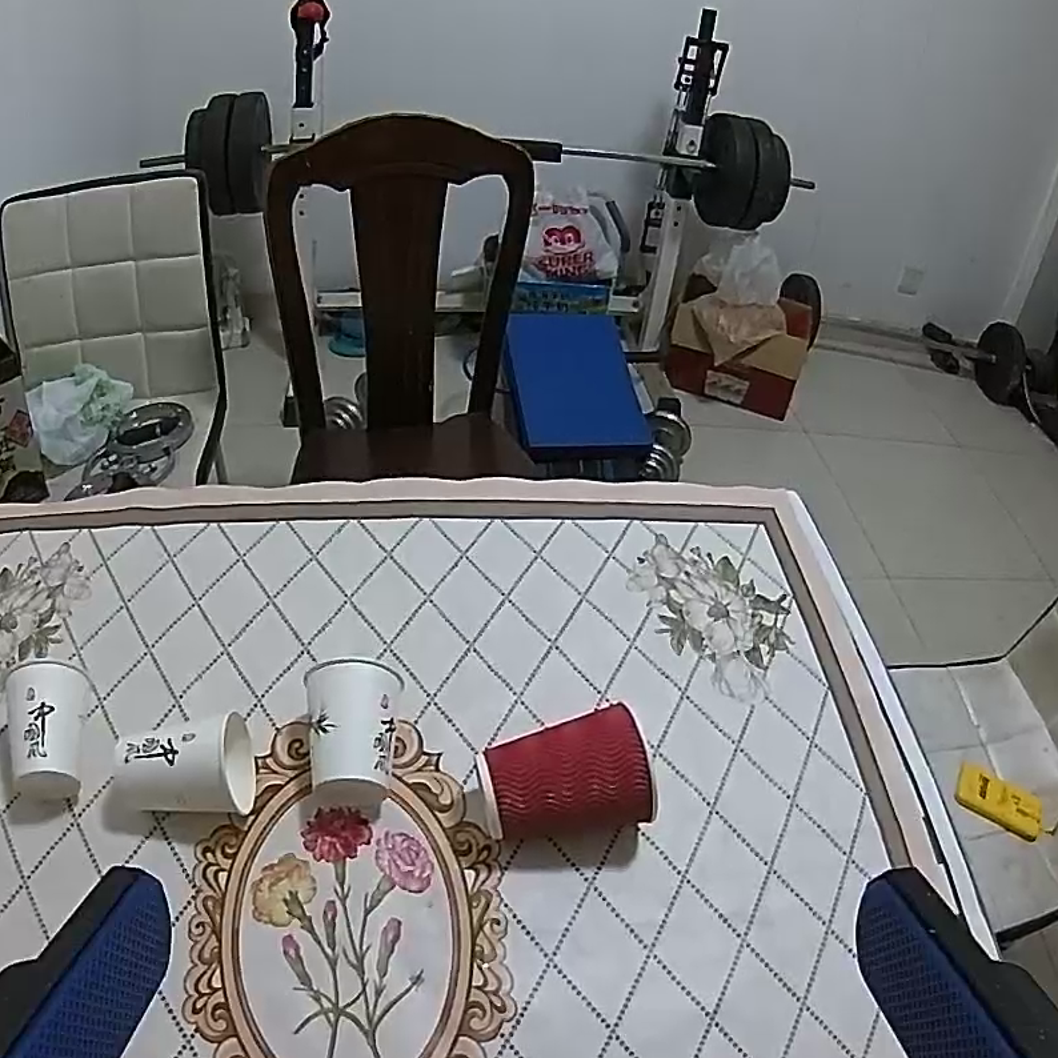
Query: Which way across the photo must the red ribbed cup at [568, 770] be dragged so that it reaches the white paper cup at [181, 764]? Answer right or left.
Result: left
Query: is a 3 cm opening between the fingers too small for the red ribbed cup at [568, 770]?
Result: yes
